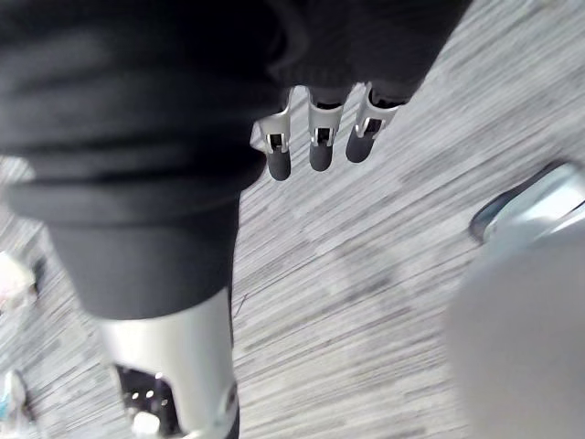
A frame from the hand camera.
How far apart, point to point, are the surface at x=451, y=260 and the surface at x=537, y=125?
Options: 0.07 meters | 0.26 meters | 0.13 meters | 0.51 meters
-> 0.26 meters
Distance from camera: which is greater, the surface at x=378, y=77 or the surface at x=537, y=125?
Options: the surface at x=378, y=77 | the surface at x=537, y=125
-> the surface at x=537, y=125
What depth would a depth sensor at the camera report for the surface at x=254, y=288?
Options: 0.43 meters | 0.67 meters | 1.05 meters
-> 0.67 meters
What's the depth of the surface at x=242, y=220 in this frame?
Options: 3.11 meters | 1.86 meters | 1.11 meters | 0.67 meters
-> 0.67 meters
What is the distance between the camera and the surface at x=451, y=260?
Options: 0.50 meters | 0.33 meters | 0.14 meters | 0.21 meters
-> 0.50 meters
